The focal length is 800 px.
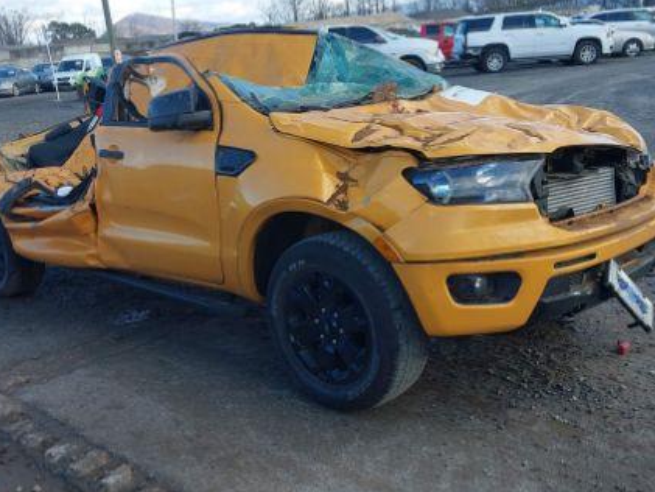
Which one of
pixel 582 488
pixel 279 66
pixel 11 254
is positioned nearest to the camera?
pixel 582 488

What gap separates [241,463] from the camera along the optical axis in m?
3.30

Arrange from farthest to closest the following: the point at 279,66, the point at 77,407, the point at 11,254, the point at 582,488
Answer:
the point at 11,254 > the point at 279,66 > the point at 77,407 > the point at 582,488

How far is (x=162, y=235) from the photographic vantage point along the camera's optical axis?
432 centimetres

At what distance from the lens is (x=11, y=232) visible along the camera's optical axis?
5333 millimetres

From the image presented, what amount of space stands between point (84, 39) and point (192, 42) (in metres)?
70.7

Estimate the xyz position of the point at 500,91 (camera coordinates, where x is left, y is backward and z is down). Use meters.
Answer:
(-3.93, -18.41, -3.53)

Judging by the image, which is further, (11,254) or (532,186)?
(11,254)

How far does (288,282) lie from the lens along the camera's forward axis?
3618 mm

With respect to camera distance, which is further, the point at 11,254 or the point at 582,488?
the point at 11,254

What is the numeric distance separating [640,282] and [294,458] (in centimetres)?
278

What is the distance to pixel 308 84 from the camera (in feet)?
14.5

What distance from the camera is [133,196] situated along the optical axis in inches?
176

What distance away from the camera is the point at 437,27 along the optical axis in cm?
2730

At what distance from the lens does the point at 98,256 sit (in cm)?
483

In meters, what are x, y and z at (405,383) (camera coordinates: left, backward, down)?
(-0.33, -3.40, 0.58)

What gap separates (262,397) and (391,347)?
889 mm

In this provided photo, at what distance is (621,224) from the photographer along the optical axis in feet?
11.6

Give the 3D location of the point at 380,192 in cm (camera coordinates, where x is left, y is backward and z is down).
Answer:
(-21, -326, -22)

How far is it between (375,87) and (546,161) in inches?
50.5

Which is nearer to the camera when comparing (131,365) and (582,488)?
(582,488)

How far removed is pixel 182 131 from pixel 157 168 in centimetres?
28

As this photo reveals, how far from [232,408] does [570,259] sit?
1.69m
